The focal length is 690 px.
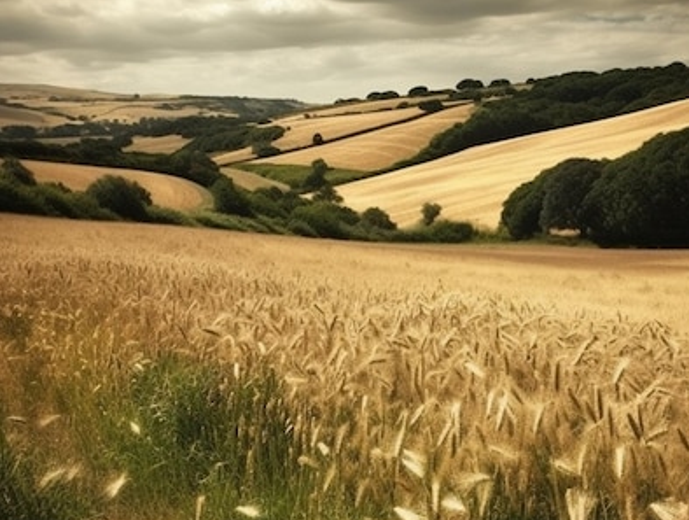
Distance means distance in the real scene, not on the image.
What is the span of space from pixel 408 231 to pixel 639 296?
34.9 m

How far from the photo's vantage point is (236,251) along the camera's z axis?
2610 cm

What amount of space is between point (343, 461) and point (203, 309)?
3.73m

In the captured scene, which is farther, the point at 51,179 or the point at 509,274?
the point at 51,179

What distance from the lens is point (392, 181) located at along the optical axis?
71.6 m

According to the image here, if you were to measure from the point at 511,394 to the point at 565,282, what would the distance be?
18979 millimetres

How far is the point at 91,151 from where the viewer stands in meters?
62.8

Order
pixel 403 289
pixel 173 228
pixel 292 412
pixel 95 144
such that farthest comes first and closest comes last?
pixel 95 144, pixel 173 228, pixel 403 289, pixel 292 412

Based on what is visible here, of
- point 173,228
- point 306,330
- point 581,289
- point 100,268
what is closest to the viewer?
point 306,330

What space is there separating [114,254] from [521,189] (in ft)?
135

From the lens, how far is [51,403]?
495 centimetres

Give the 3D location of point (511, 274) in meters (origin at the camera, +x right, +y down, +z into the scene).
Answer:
(5.91, 0.50, 23.95)

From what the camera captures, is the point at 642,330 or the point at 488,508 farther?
the point at 642,330

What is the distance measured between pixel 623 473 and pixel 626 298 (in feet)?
47.9

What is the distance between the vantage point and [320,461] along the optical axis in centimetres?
356

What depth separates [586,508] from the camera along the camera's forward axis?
2310 mm

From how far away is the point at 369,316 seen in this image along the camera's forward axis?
5.98 meters

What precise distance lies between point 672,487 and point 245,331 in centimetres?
314

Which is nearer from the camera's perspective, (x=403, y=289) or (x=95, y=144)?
(x=403, y=289)

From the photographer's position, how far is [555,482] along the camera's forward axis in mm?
2623

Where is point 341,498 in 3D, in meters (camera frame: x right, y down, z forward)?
(-0.01, 1.03, 2.92)

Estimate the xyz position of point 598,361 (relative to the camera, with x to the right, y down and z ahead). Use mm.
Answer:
(1816, 722, 4751)

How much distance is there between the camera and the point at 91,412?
4.68m
